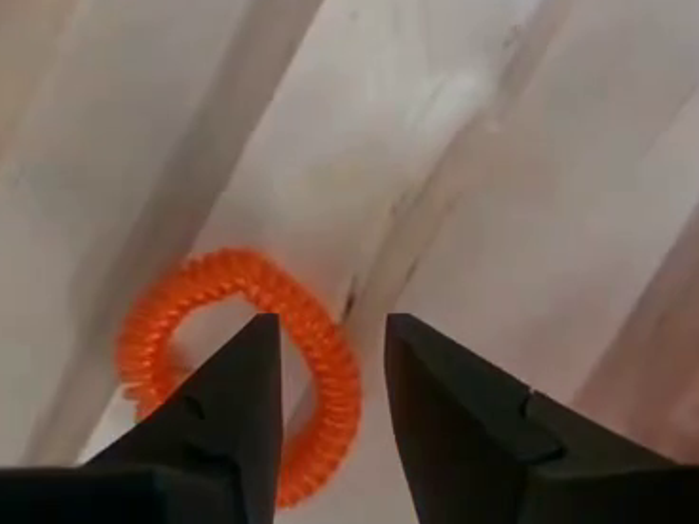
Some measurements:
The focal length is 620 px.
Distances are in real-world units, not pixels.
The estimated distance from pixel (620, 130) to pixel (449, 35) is 4.0cm.
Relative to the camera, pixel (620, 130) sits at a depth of 12.9cm.
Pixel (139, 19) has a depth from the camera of 11.6cm.
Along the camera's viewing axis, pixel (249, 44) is 11.9cm out.
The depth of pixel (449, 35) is 12.2cm.
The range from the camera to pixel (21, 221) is 12.2cm.
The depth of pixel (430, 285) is 13.1cm.
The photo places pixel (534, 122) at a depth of 12.7cm.
